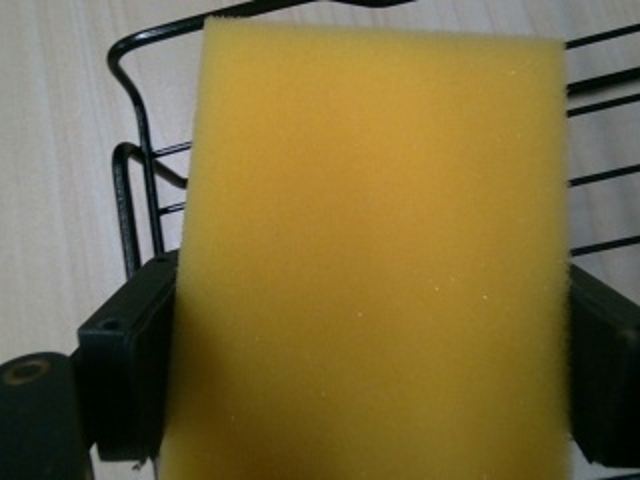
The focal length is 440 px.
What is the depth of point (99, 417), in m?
0.060
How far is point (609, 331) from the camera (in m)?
0.062
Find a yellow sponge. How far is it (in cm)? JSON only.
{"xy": [369, 343], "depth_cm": 6.5}
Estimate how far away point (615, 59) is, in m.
0.145
